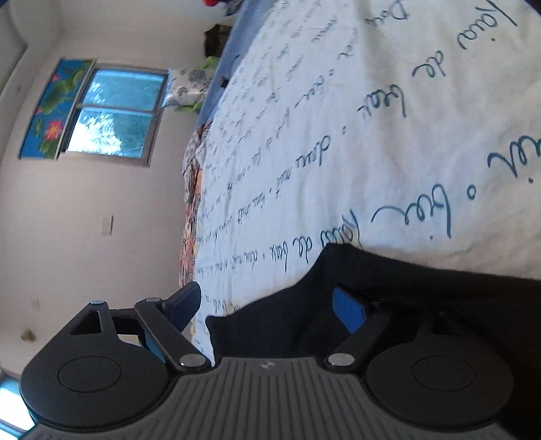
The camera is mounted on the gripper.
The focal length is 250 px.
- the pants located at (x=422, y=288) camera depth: 70 mm
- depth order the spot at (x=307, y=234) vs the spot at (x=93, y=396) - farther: the spot at (x=307, y=234)
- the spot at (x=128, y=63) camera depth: 2004 mm
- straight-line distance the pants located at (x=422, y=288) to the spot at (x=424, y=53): 98 mm
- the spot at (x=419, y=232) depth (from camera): 83 mm
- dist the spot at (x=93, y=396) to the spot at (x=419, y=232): 112 mm
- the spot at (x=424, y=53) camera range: 76 mm
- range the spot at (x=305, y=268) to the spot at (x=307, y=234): 21 mm
